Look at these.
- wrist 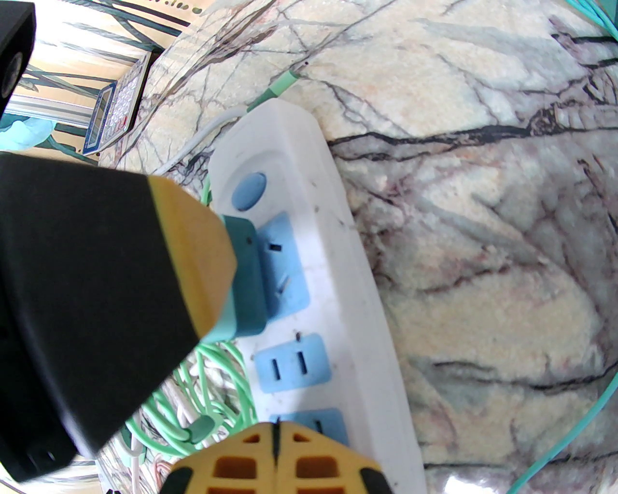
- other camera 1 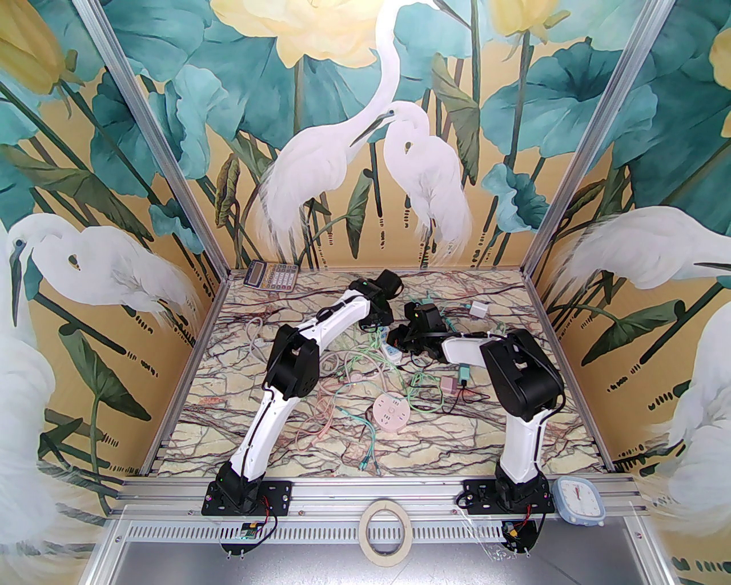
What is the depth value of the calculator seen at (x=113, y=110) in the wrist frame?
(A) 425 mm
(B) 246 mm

(A)

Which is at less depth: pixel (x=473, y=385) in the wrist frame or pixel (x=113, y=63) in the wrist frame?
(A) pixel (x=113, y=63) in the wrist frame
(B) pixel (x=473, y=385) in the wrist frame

(B)

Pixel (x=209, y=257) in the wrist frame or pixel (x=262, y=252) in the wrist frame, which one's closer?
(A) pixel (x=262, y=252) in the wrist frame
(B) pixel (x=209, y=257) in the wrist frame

(B)

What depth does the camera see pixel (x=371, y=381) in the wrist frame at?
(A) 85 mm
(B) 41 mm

(A)

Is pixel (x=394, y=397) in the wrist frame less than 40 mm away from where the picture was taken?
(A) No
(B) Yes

(A)

